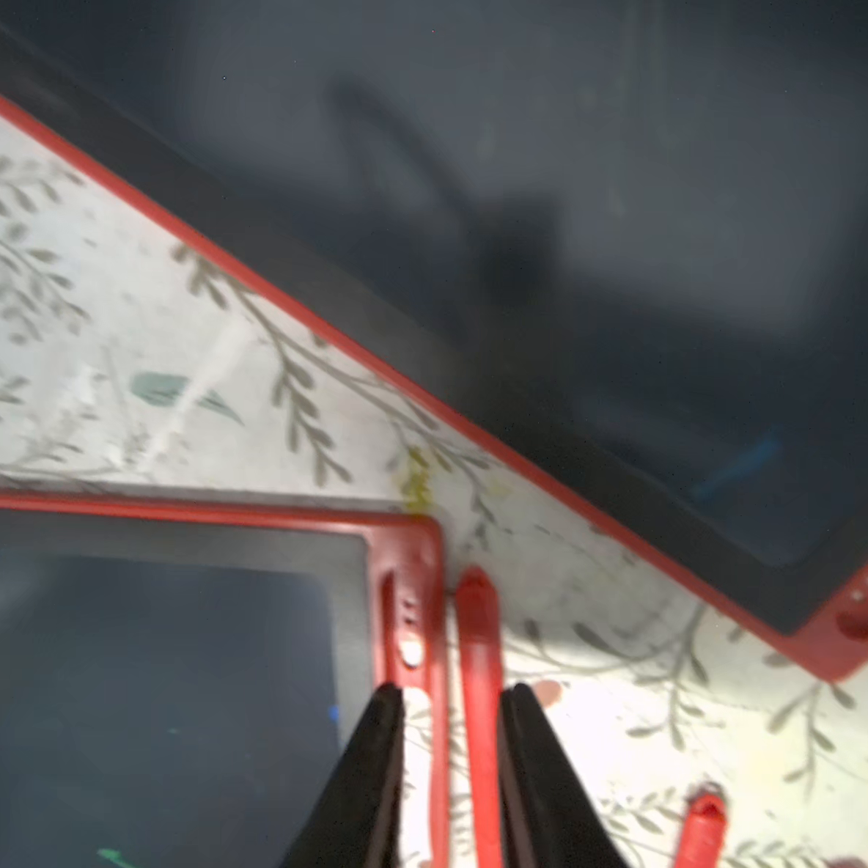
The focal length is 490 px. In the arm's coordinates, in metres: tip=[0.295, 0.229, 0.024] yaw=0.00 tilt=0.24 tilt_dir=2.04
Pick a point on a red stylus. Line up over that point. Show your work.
Red stylus: at (477, 632)
Going straight down, the gripper lands at: (468, 665)
Gap right in the image ≈ 0.002 m
Gap up in the image ≈ 0.007 m
Image right, in the arm's axes = (cos(yaw), sin(yaw)) = (cos(0.00), sin(0.00)) = (1.000, 0.000)
Image up, in the arm's axes = (-sin(yaw), cos(yaw)) = (0.000, 1.000)
Move = gap right × image right + gap up × image up = 0.002 × (1.000, 0.000) + 0.007 × (0.000, 1.000) = (0.002, 0.007) m
Target = tip + move = (0.295, 0.229) + (0.002, 0.007) = (0.297, 0.236) m
Length of the move = √(0.002² + 0.007²) = 0.007 m
Lined up to begin with (within 0.02 m)? 0.007 < 0.02, so yes
